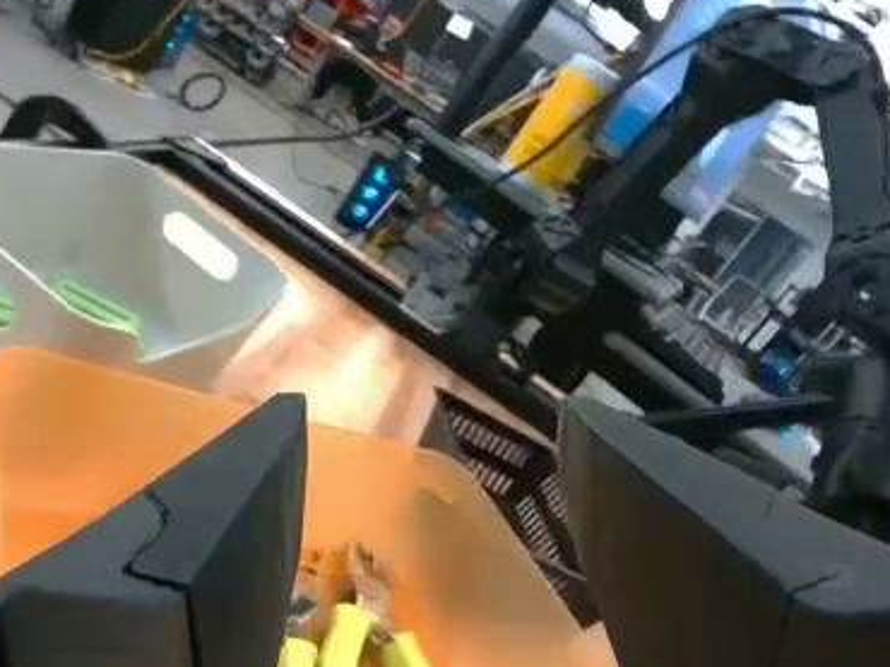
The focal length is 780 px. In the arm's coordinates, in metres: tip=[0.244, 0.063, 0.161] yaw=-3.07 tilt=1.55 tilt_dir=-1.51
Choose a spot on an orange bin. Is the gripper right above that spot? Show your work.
Orange bin: pixel (75, 429)
Where the gripper would land: below the image
Error right in the image ≈ -0.047 m
Error up in the image ≈ 0.174 m
Image right, in the arm's axes = (cos(yaw), sin(yaw)) = (cos(-3.07), sin(-3.07)) = (-0.997, -0.072)
Image up, in the arm's axes = (-sin(yaw), cos(yaw)) = (0.072, -0.997)
Move = error right × image right + error up × image up = -0.047 × (-0.997, -0.072) + 0.174 × (0.072, -0.997) = (0.059, -0.170) m
New position = tip + move = (0.244, 0.063) + (0.059, -0.170) = (0.303, -0.107) m
Length of the move = √(0.059² + (-0.170)²) = 0.180 m
Lined up (within 0.02 m)? 0.180 ≥ 0.02, so no
